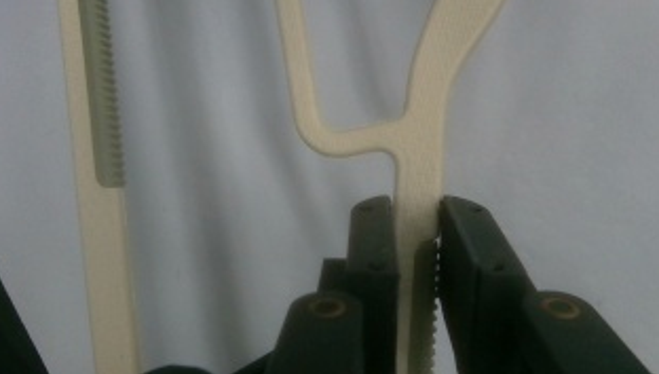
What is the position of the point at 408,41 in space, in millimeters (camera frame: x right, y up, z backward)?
(27, 49, -153)

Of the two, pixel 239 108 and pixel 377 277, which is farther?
pixel 239 108

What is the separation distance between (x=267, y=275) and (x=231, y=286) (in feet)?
0.039

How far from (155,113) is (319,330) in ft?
0.383

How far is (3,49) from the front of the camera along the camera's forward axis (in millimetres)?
158

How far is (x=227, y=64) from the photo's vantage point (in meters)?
0.155

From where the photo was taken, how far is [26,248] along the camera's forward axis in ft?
0.508

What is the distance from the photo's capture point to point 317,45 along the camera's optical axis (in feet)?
0.505

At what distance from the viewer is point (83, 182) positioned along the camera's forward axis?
99mm

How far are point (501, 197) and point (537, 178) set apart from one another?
0.014 metres

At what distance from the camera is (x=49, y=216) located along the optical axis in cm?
15.5

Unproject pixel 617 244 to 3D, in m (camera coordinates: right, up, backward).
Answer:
(0.099, -0.019, -0.148)

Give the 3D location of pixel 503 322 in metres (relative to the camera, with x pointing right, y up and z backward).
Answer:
(0.026, -0.020, -0.066)

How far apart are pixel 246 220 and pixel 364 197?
3.9 centimetres

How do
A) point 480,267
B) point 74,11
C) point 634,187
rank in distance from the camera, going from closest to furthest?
point 480,267 → point 74,11 → point 634,187

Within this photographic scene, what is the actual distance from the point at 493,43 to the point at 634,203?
74 millimetres

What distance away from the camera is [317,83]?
0.503 ft

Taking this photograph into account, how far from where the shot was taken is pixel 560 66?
150 mm

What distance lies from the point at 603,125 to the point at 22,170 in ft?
0.630

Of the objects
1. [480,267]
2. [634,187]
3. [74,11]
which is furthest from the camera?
[634,187]

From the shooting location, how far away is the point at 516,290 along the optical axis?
0.215ft

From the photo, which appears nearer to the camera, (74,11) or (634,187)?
(74,11)

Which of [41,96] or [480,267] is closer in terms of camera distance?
[480,267]
